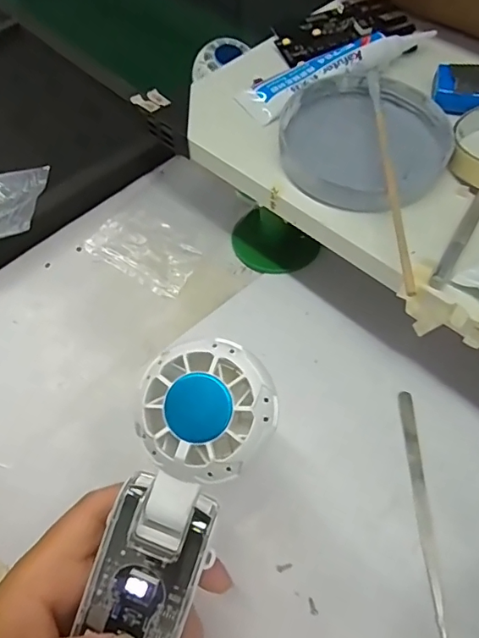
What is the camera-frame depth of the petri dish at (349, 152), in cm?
29.3
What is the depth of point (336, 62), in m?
0.326
